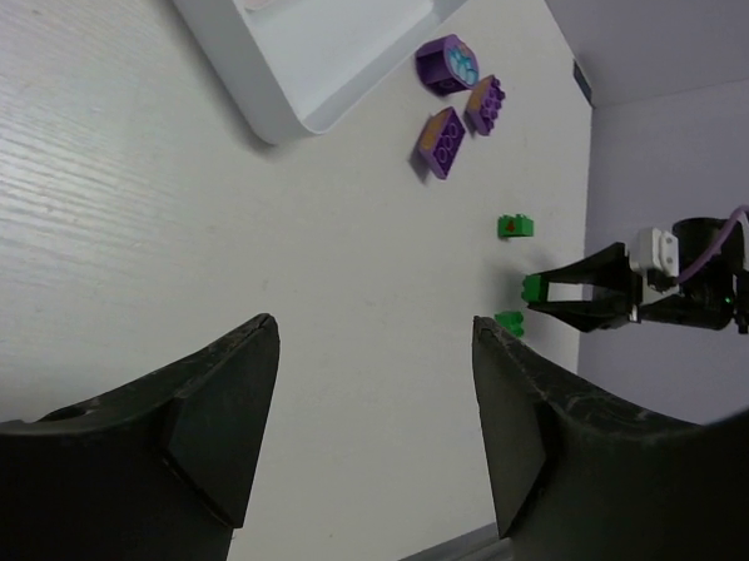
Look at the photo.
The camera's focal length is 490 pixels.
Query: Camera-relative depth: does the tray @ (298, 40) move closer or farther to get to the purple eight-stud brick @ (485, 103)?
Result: farther
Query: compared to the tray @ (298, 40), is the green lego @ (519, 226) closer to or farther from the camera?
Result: farther
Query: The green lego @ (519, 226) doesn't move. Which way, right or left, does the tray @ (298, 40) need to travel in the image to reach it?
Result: right
